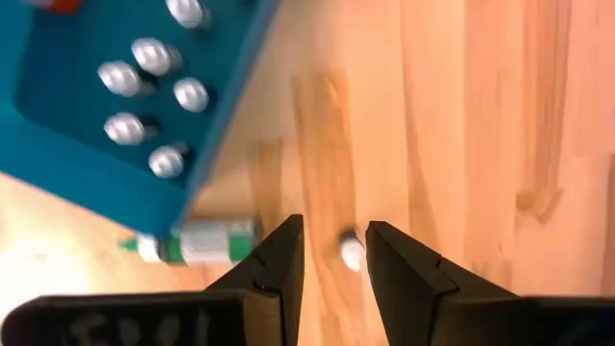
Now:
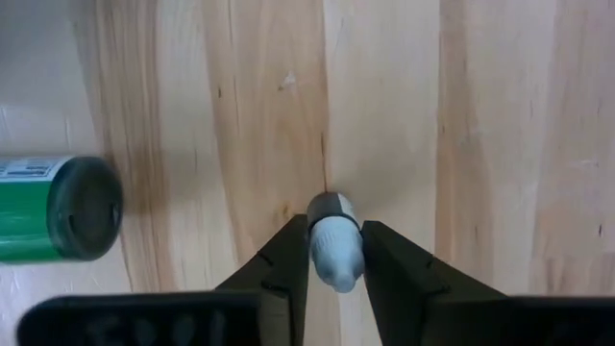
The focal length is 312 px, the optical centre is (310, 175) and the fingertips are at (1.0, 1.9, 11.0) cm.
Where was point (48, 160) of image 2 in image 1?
[244, 223]
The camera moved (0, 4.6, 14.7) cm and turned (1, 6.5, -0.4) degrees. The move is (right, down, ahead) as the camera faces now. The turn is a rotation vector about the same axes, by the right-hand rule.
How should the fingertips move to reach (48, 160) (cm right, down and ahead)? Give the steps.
Same point in image 1: (244, 223)
Lens distortion: small
Without the rotation = (244, 223) rotated by (-1, -6.5, 0.4) degrees = (205, 230)
Disparity in x = 205 - 48 = 157 px
Pixels from centre = 205 - 310 = -105 px
Depth = (focal length × move right - pixels from centre × move ahead) / disparity = (312 × 0 - (-105) × 14.7) / 157 = (0 - (-1543.5)) / 157 = 1543.5 / 157 = 9.8 cm
Right of the camera = (x - centre x) × depth / focal length = (48 - 310) × 9.8 / 312 = -8.2 cm
Down from the camera = (y - centre y) × depth / focal length = (160 - 175) × 9.8 / 312 = -0.5 cm
Offset = (right, down, depth) - fingertips = (-8.2, -0.5, 9.8) - (1.0, 1.9, 11.0) = (-9.2, -2.4, -1.2) cm
Between the fingers? no
